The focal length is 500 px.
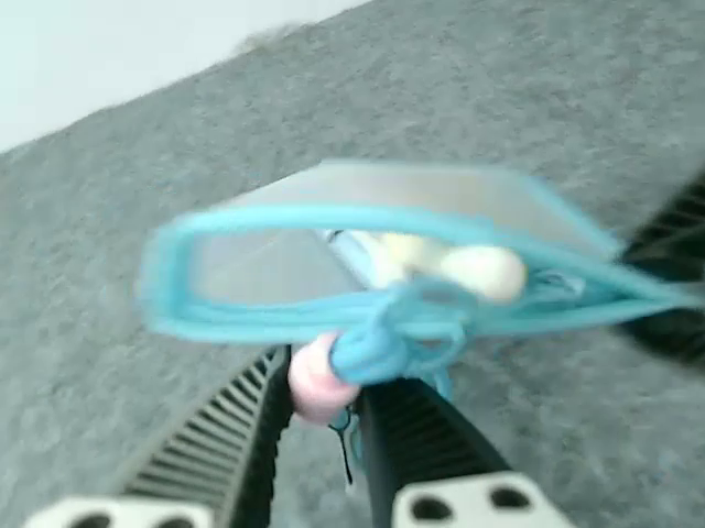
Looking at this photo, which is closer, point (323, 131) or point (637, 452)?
point (637, 452)

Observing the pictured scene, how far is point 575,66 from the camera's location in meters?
0.335

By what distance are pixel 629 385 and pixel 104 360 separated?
0.270 m

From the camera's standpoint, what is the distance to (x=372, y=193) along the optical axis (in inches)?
9.42

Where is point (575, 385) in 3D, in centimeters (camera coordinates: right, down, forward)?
(10.0, 5.3, 22.2)

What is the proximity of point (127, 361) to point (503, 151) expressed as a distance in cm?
25.4

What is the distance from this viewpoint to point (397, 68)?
0.375 meters

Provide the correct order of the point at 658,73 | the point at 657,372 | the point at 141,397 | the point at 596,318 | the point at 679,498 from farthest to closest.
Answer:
the point at 658,73 → the point at 141,397 → the point at 657,372 → the point at 679,498 → the point at 596,318

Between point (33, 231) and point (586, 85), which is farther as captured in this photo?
point (33, 231)

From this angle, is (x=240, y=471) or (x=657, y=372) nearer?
(x=240, y=471)

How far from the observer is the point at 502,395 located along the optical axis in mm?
226

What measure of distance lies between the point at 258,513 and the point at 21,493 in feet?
0.772

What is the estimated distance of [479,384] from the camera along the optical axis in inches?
9.10

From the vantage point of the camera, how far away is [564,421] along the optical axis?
21.5 cm

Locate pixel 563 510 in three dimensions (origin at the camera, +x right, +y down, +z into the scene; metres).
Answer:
(0.084, 0.097, 0.198)

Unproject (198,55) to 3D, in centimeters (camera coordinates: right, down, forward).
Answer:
(-12.7, -17.7, 42.0)

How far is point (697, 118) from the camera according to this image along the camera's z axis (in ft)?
0.948

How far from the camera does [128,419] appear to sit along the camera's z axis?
10.21 inches

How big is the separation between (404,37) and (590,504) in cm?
34.2

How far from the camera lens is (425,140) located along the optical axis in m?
0.328

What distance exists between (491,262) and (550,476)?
0.145 m

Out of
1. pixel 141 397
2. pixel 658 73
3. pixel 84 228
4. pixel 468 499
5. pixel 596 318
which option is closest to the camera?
pixel 468 499

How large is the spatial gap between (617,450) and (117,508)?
201 millimetres
